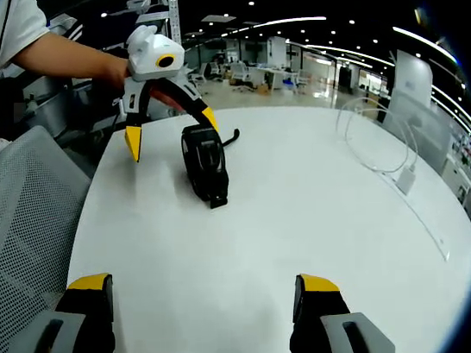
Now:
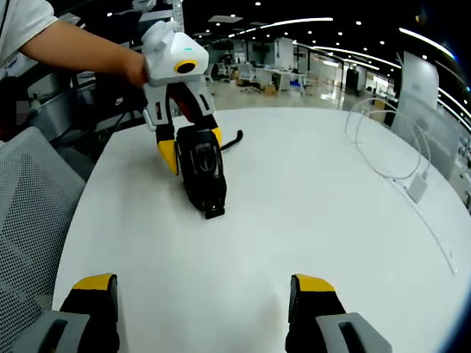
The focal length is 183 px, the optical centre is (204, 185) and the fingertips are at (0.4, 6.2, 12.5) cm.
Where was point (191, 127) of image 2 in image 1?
[195, 126]
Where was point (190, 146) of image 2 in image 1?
[196, 143]
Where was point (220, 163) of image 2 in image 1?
[223, 158]
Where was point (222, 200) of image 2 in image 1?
[225, 192]
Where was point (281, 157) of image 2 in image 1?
[276, 153]
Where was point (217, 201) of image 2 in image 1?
[220, 192]
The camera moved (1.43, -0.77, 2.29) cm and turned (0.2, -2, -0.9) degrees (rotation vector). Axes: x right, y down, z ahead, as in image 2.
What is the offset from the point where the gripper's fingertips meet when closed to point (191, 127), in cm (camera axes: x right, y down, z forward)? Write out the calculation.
Same point in image 1: (195, 126)
Lens distortion: too large to triangulate
Estimated depth ≈ 21.8 cm
Right of the camera ≈ -1.7 cm
Down from the camera ≈ -7.2 cm
Offset = (right, down, depth) - fingertips = (-1.7, -7.2, 21.8) - (0.4, 6.2, 12.5) = (-2.1, -13.4, 9.3) cm
Would closing now pinch that exact spot? no
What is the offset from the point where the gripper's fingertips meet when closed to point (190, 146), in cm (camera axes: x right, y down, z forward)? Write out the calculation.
Same point in image 1: (196, 143)
Lens distortion: small
Corrected for the turn = (196, 143) rotated by (-0.2, 2, 0.9) degrees = (203, 144)
Disparity in x = 203 - 190 = 13 px
Pixels from centre = 203 - 204 = -1 px
Depth = (focal length × move right - pixels from centre × move ahead) / disparity = (183 × 1.43 - (-1) × 2.29) / 13 = (261.69 - (-2.29)) / 13 = 263.98 / 13 = 20.3 cm
Right of the camera ≈ -1.6 cm
Down from the camera ≈ -4.5 cm
Offset = (right, down, depth) - fingertips = (-1.6, -4.5, 20.3) - (0.4, 6.2, 12.5) = (-2.0, -10.7, 7.8) cm
Would closing now pinch that exact spot? no
